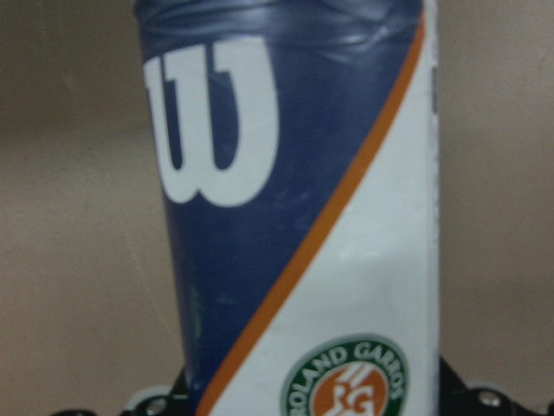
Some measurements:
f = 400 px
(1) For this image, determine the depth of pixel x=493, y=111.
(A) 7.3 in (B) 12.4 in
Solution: (A)
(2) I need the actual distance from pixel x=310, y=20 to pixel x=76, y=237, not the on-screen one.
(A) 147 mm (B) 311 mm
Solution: (A)
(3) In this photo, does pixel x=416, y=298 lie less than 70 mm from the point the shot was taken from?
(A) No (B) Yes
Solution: (A)
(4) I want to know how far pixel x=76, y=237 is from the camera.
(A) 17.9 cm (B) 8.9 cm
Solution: (A)
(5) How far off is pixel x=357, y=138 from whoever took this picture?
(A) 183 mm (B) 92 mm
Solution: (B)
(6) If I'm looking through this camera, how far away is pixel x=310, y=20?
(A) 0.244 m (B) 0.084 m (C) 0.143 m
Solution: (B)
